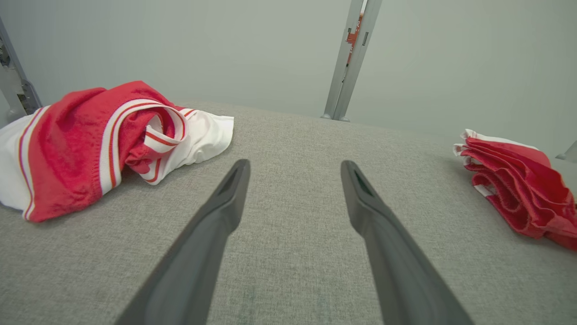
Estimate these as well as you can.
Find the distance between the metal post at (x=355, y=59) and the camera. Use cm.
The depth is 64.3 centimeters.
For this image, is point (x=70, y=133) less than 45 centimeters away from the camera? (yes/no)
yes
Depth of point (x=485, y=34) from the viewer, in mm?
It's about 594 millimeters away.
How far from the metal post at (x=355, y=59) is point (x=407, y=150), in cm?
Looks like 40.3 centimeters.
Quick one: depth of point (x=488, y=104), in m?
The camera is 0.718 meters from point (x=488, y=104).
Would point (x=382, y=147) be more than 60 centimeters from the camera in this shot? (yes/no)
no
